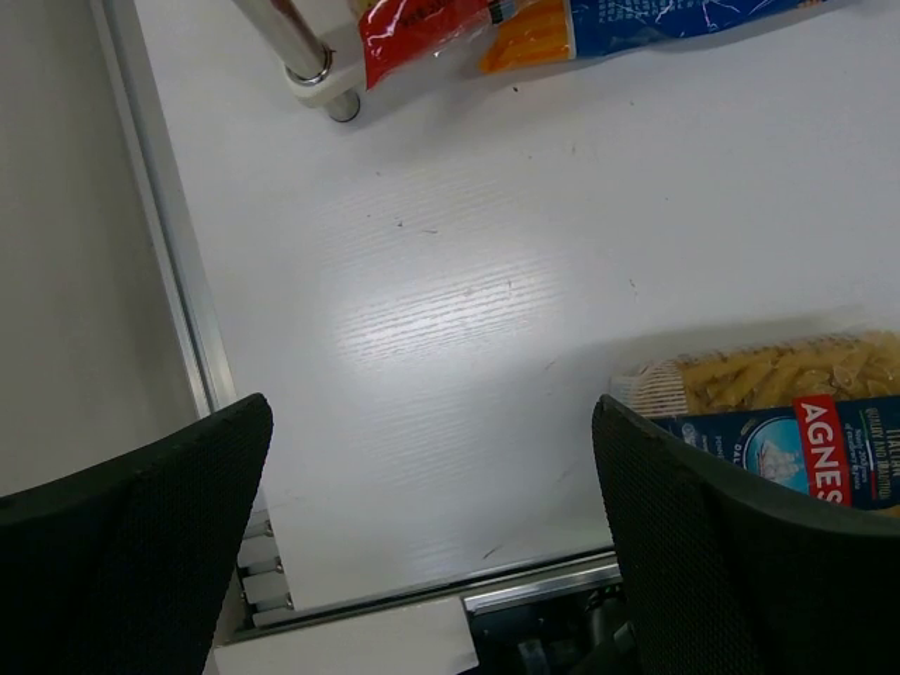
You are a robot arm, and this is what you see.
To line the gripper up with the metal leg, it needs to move 9 cm to the left.
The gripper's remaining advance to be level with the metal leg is 22 cm.
